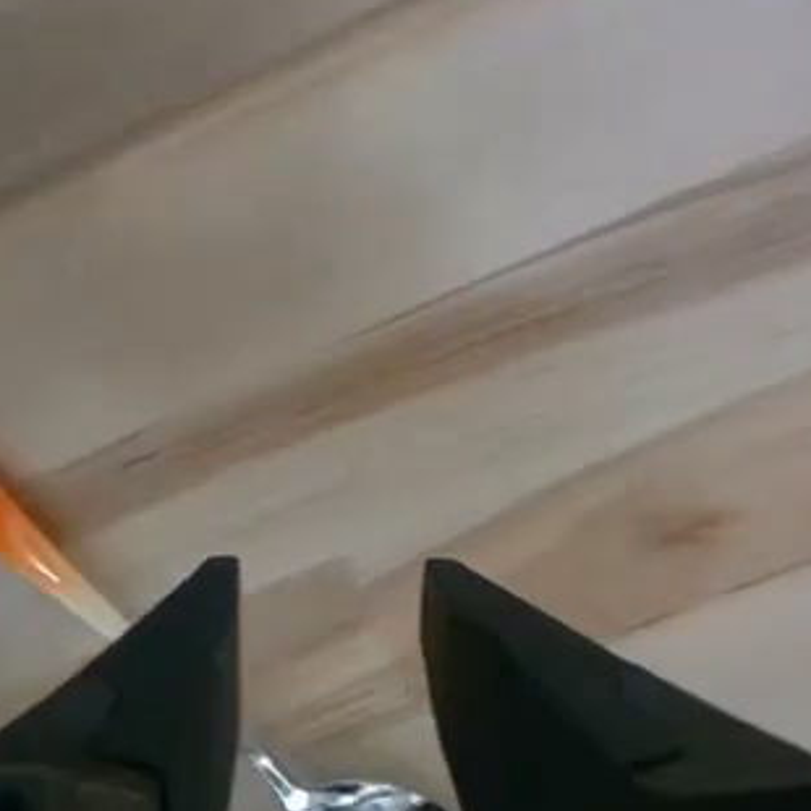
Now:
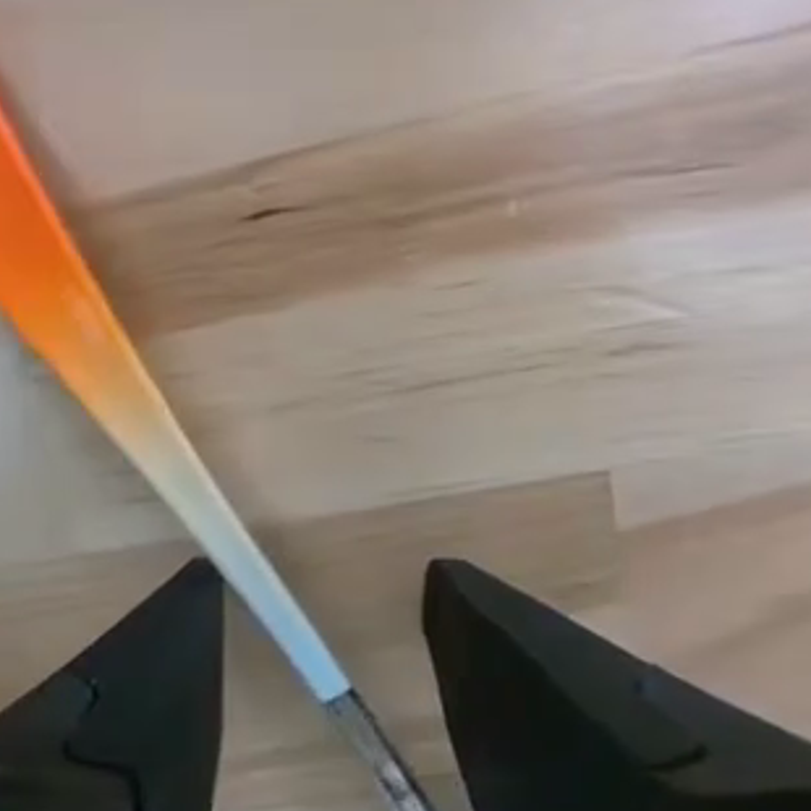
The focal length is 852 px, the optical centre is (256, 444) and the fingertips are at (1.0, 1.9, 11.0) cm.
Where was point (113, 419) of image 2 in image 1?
[54, 590]
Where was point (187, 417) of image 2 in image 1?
[100, 578]
